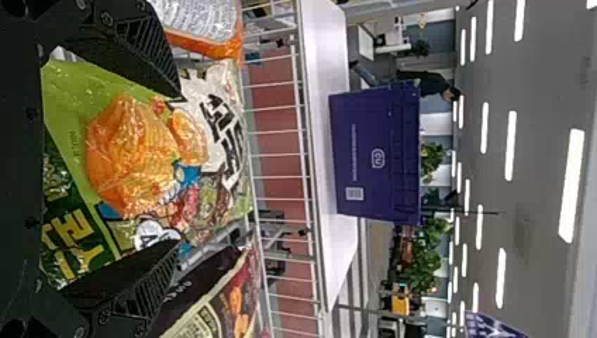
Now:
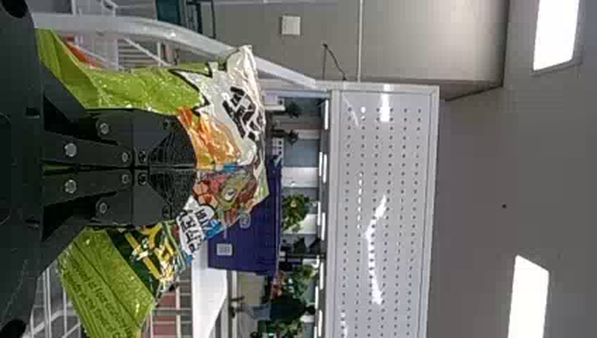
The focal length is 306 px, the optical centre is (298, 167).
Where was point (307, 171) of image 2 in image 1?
[440, 116]
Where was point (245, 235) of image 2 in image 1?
[377, 177]
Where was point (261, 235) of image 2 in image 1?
[397, 177]
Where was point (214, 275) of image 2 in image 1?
[344, 222]
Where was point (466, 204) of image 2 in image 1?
out of view
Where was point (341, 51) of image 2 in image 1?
out of view
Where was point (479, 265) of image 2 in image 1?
out of view
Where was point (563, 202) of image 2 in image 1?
out of view
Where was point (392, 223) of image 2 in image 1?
out of view
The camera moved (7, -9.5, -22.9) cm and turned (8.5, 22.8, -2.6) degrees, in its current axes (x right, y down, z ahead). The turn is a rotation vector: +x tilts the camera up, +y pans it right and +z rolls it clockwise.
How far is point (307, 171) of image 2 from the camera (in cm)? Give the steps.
Same point in image 1: (440, 116)
Lens distortion: small
Corrected for the turn = (440, 116) rotated by (-8.5, -22.8, 2.6) degrees = (309, 168)
Shift in y = 168 - 171 = -3 px, too small to triangulate
Depth ≈ 1074.6 cm
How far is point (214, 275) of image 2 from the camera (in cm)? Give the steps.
Same point in image 1: (344, 222)
Lens distortion: small
Corrected for the turn = (344, 222) rotated by (-8.5, -22.8, 2.6) degrees = (216, 272)
Shift in y = 272 - 275 = -3 px, too small to triangulate
Depth ≈ 153.1 cm
